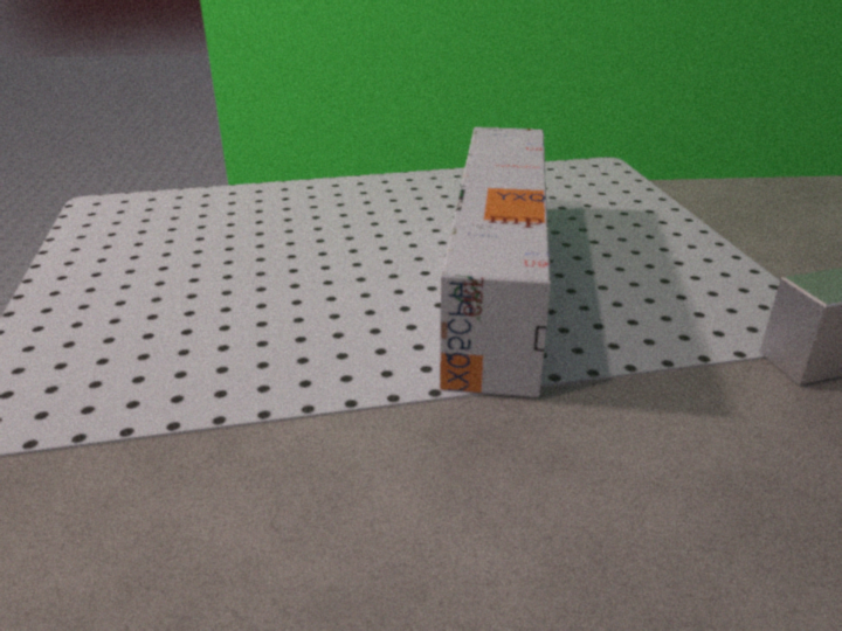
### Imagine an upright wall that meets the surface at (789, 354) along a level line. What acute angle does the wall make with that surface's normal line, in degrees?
90 deg.

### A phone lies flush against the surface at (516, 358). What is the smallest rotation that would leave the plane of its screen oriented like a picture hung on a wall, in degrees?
0 deg.

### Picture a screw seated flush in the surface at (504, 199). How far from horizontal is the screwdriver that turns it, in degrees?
90 deg.

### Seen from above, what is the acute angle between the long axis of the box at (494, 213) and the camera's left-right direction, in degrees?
83 deg.

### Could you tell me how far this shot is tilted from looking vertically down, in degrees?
59 deg.

